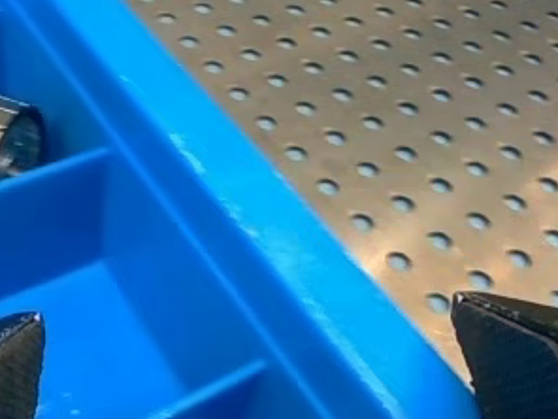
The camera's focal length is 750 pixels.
Depth to pixel (453, 10), please. Measure in millimetres.
303 mm
Distance, pixel (347, 259) to pixel (557, 225) (millimetres)?
139 mm
Where along the depth axis is pixel (347, 259), counting from the camera (millimetres)?
114 mm
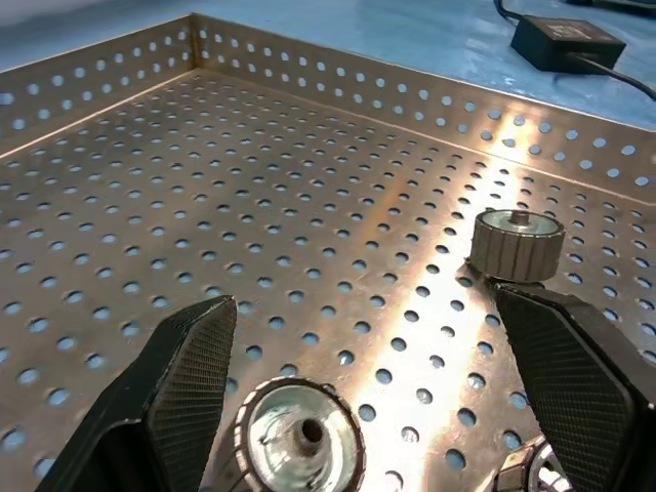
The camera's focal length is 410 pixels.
Depth to pixel (37, 116), please. Measure in millimetres.
268 mm
Distance, pixel (203, 163) to pixel (210, 188) (millimetres)?
28 mm
Where along the depth axis is pixel (81, 376), counting from the camera (millimetres)?
165 mm
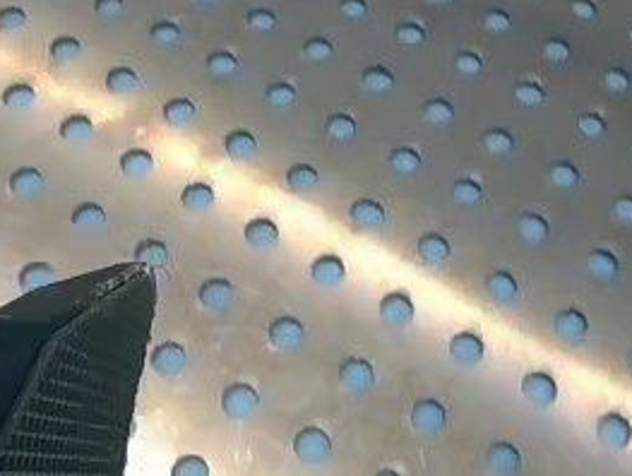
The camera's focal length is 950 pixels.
Depth to pixel (467, 90), please. Measure in millimetres.
232 mm
Distance, pixel (198, 179) to pixel (68, 159) (millimetres)?
29 mm
Where along the depth axis is pixel (438, 381), counting from the camera (millimetres)?
196 mm
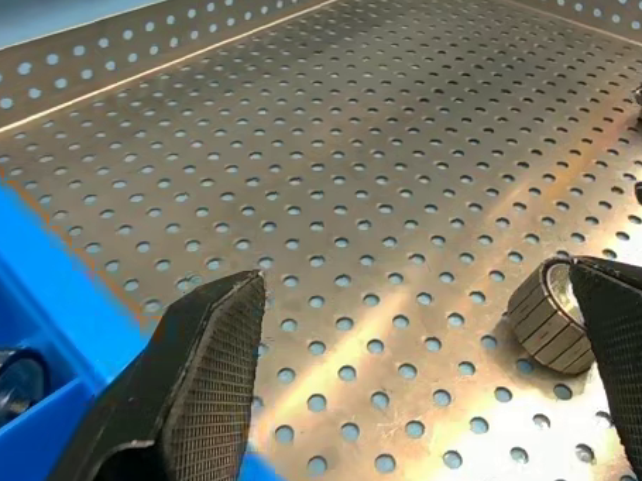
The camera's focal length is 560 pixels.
Depth to pixel (470, 230), please. Measure in millimetres.
248 mm
Distance, pixel (292, 409) to pixel (141, 263) (millimetres)?
93 mm
Where along the depth axis is pixel (292, 409), counting from the camera (millimetres)?
189 mm
